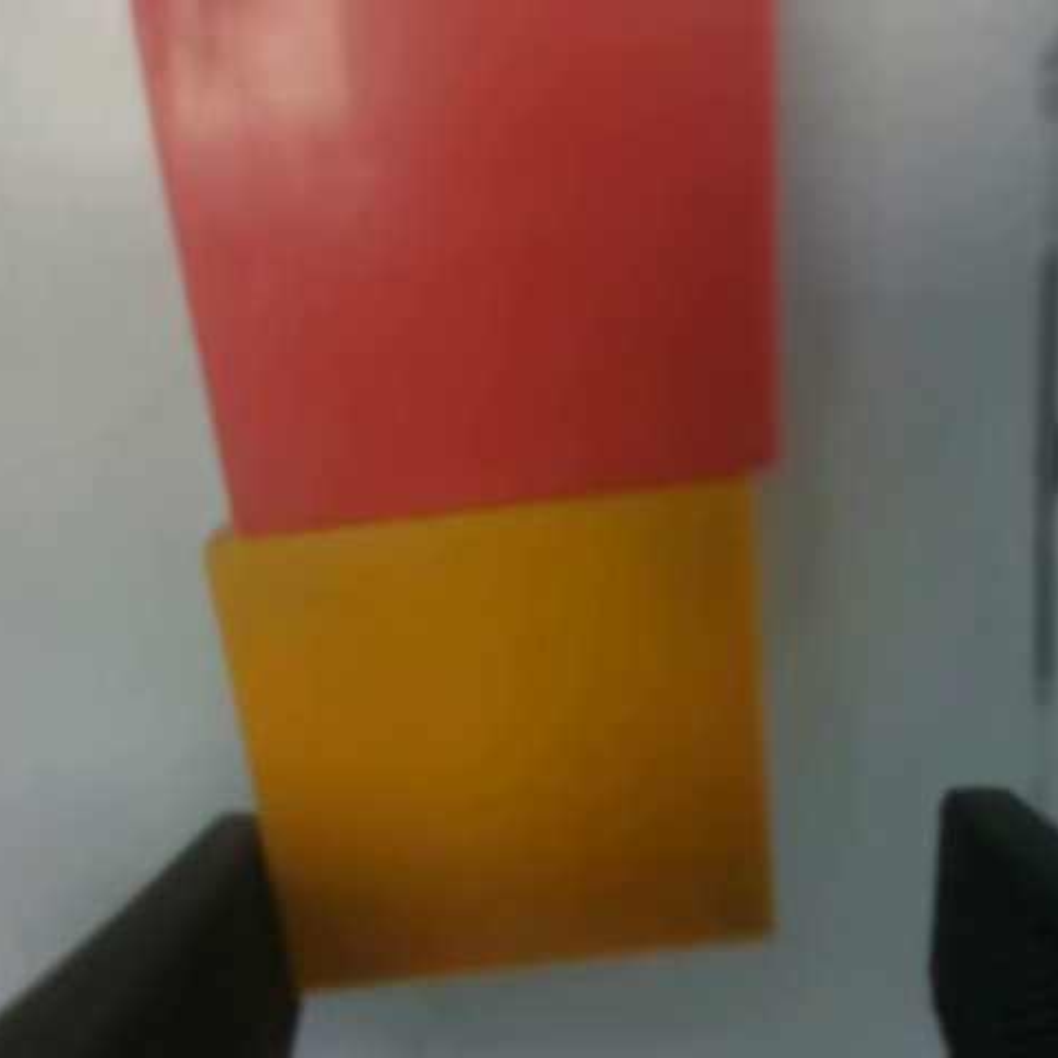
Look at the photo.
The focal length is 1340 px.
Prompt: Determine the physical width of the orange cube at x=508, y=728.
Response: roughly 38 mm

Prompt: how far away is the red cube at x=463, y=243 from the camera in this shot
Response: It's roughly 89 mm from the lens.

